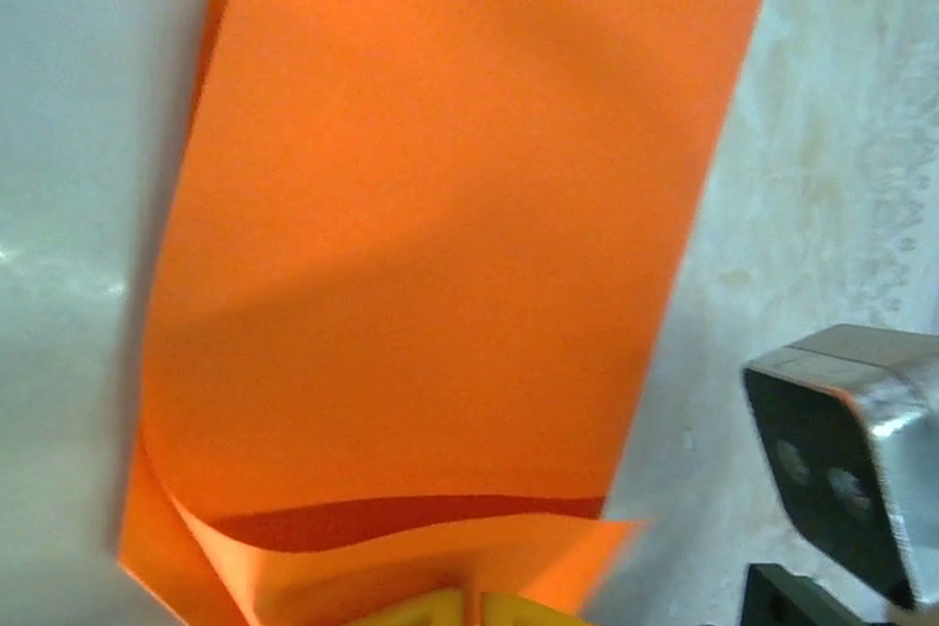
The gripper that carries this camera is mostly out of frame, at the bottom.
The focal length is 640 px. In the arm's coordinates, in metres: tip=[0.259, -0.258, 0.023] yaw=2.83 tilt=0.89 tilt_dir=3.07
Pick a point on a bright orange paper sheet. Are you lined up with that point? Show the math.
Bright orange paper sheet: pixel (437, 193)
Spot straight below the gripper: (419, 595)
Error right in the picture ≈ -0.005 m, ignoring height (the point only appears right of the landing spot because of the viewpoint)
Error up in the picture ≈ 0.061 m
Picture right, in the arm's axes = (cos(yaw), sin(yaw)) = (cos(2.83), sin(2.83)) = (-0.952, 0.307)
Picture up, in the arm's axes = (-sin(yaw), cos(yaw)) = (-0.307, -0.952)
Move = error right · picture right + error up · picture up = -0.005 · (-0.952, 0.307) + 0.061 · (-0.307, -0.952) = (-0.014, -0.060) m
Goal = tip + move = (0.259, -0.258) + (-0.014, -0.060) = (0.245, -0.318) m
Distance to move = √((-0.014)² + (-0.060)²) = 0.062 m
Lined up (within 0.02 m)? 0.062 ≥ 0.02, so no
